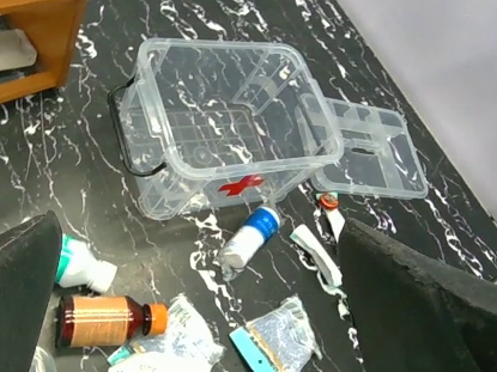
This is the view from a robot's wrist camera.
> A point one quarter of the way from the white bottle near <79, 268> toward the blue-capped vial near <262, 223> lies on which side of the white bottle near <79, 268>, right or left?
Right.
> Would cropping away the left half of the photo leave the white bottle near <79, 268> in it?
No.
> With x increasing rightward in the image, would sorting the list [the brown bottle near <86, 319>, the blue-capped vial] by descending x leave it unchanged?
No.
